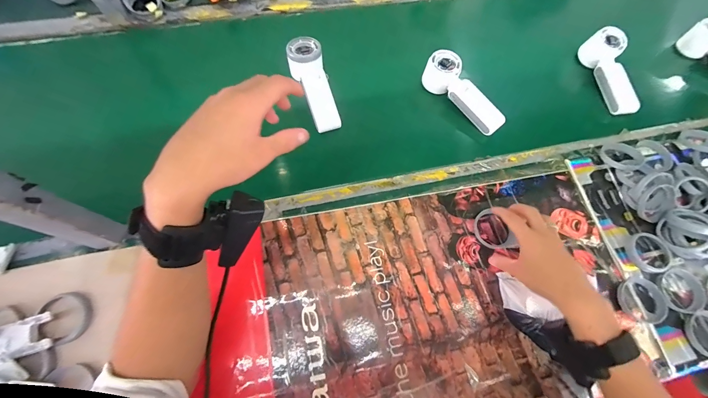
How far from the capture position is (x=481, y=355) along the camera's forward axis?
0.383m

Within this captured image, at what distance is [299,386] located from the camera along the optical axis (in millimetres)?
356

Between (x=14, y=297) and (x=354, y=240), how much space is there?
1.395 ft

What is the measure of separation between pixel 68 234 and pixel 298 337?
28.9 cm

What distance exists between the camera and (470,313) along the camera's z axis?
400mm

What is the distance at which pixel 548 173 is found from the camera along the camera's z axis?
0.482 meters

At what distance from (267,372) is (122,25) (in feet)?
2.181

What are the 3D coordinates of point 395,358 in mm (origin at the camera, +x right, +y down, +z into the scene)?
(52, 200, 375)

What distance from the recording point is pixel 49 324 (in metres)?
0.358

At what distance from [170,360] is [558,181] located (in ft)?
1.875

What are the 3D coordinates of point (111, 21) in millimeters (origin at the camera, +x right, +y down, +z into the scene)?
(-455, -335, 562)

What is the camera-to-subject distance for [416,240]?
433 mm

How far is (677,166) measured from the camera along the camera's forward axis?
1.581ft

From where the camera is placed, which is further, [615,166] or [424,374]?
[615,166]

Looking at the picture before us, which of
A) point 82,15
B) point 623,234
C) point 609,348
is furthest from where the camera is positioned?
point 82,15

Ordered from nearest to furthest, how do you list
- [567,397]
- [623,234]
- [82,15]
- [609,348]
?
[609,348]
[567,397]
[623,234]
[82,15]

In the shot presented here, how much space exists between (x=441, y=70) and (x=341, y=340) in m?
0.453

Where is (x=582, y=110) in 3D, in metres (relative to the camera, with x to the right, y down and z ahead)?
(0.462, -0.180, 0.605)

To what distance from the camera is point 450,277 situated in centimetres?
41.6

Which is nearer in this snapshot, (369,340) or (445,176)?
(369,340)

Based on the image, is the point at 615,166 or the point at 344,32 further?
the point at 344,32

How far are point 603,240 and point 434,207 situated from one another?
0.257 m

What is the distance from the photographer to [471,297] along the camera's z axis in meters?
0.409
